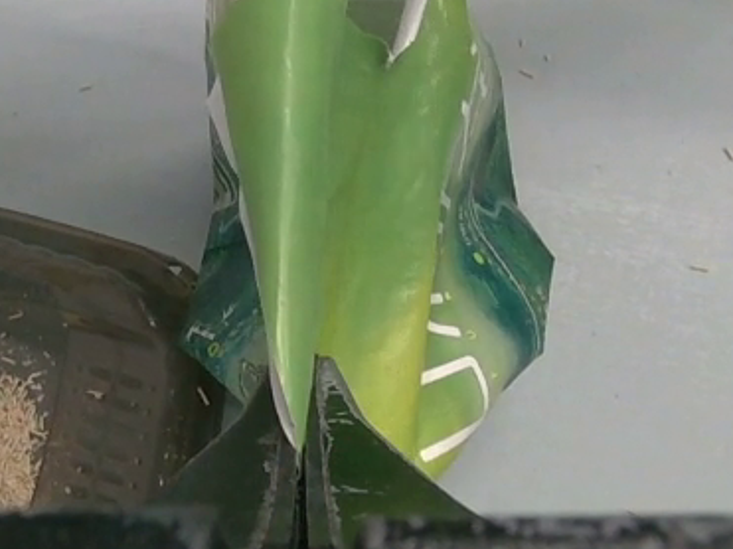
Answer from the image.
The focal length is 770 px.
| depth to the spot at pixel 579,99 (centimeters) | 40.9 |
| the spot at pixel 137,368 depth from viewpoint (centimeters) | 32.8 |
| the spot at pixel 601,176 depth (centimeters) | 39.9 |
